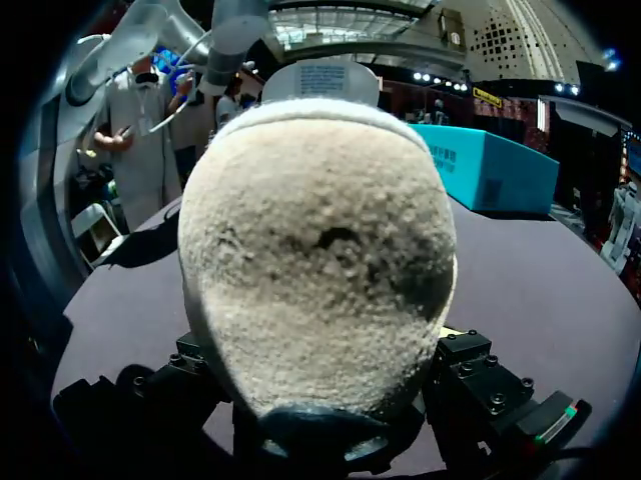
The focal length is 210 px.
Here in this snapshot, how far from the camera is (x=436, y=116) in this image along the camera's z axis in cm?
345.3

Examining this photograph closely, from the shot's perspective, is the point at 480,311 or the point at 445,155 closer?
the point at 480,311

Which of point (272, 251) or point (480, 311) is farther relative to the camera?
point (480, 311)

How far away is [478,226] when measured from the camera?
0.855 feet

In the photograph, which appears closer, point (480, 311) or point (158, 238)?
point (480, 311)

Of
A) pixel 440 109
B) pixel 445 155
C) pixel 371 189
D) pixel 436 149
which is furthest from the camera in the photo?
pixel 440 109

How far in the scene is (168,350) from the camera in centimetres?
10.3

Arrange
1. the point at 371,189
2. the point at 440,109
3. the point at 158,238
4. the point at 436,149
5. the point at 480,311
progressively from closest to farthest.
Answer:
the point at 371,189, the point at 480,311, the point at 158,238, the point at 436,149, the point at 440,109

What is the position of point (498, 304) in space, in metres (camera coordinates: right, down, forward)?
(0.140, 0.050, 0.136)

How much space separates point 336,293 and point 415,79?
5.995m

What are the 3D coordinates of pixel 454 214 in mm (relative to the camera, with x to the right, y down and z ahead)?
(189, -50, 294)

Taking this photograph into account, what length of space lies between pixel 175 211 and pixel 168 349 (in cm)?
35.6

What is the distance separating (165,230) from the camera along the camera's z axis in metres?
0.271

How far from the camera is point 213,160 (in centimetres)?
4.3

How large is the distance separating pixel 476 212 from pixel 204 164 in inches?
15.08

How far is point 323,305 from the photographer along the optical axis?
0.147 ft

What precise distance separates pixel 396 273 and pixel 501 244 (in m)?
0.268

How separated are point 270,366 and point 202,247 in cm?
3.3

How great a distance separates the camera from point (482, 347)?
6.0 centimetres

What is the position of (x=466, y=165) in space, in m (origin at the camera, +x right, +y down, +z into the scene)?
(0.233, -0.143, 0.302)

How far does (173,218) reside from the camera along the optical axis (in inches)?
12.42

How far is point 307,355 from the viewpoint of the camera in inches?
1.74

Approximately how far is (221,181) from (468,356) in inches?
3.83
